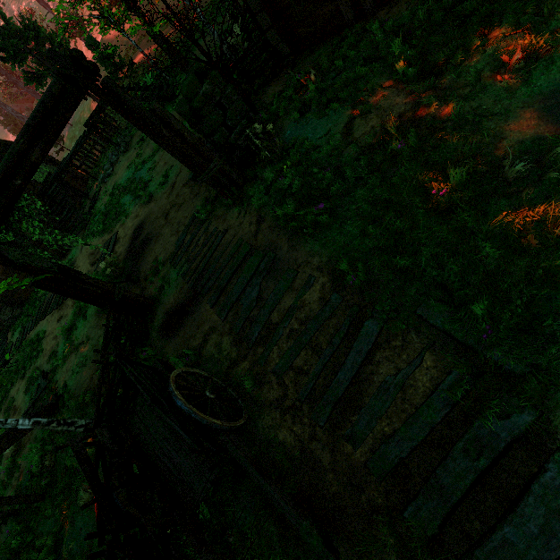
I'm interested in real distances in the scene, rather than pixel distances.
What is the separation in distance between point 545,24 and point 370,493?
5.66m

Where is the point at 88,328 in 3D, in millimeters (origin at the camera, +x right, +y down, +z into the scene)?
(-6233, 1579, 9266)

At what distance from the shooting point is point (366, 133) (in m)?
4.74

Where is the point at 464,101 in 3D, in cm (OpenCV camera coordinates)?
(246, -238, 382)

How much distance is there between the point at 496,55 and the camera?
3727 mm

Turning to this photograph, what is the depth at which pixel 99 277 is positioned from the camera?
9.34m

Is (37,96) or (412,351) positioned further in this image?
(37,96)

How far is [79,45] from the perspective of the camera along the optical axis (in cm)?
4506

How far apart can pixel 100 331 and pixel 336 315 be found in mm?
8047

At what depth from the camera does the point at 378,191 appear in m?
4.06

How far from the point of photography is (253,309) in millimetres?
4873

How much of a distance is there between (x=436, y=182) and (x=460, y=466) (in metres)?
2.90

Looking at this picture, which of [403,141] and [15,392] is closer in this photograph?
[403,141]

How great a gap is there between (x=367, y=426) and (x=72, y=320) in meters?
10.9

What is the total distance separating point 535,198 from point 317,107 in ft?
14.5

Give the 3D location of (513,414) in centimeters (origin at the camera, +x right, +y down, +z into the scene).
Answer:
(194, 111, 238)

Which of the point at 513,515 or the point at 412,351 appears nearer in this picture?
the point at 513,515

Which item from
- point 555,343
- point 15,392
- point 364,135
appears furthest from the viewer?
point 15,392

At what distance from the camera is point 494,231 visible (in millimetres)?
2879

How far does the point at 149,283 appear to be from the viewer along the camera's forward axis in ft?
25.6

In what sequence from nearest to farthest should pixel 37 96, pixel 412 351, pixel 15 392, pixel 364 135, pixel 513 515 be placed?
1. pixel 513 515
2. pixel 412 351
3. pixel 364 135
4. pixel 15 392
5. pixel 37 96

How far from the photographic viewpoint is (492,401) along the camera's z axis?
248 centimetres

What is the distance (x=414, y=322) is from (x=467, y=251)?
0.92m
